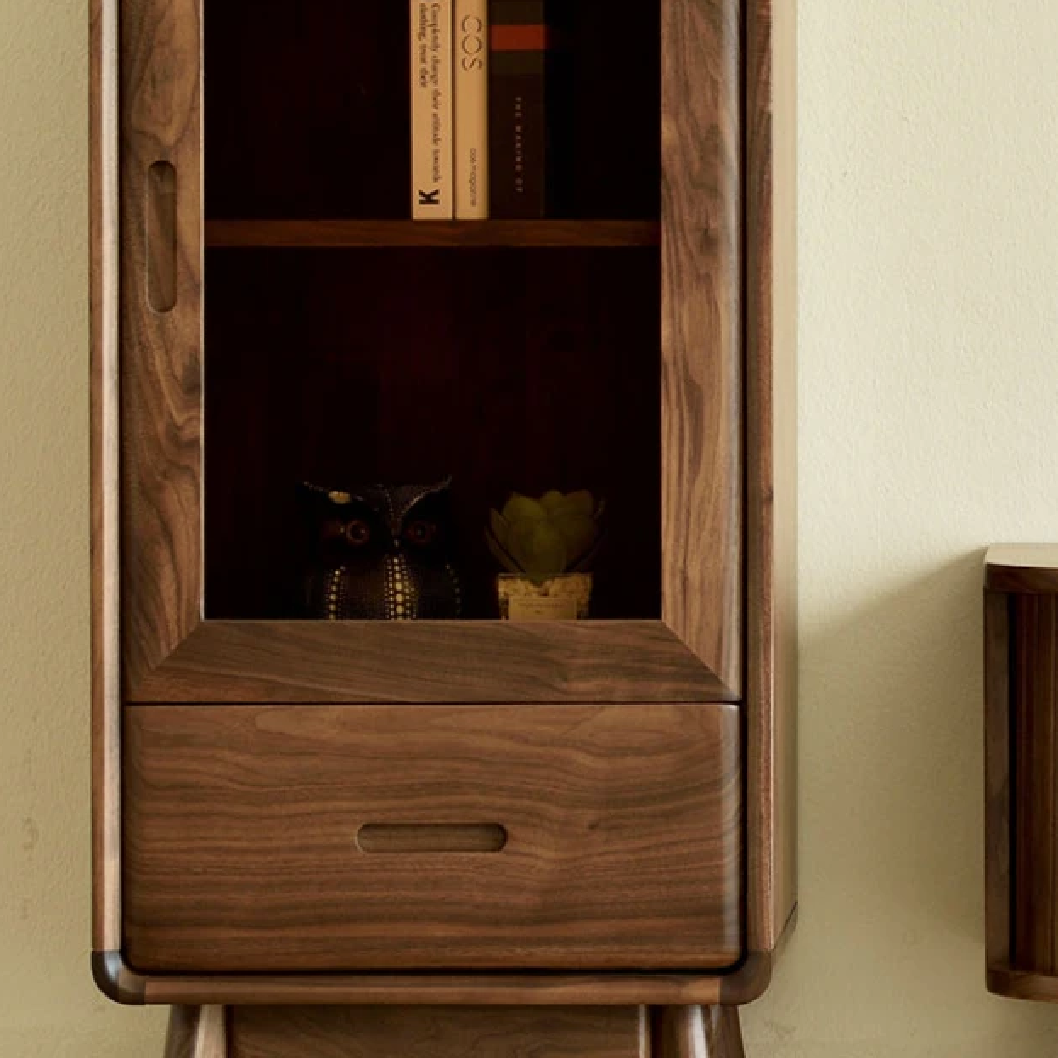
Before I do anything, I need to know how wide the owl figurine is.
0.12 m
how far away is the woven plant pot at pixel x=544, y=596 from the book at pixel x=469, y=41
0.43 m
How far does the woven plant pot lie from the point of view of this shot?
2.14 m
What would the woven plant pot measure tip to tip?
0.07 m
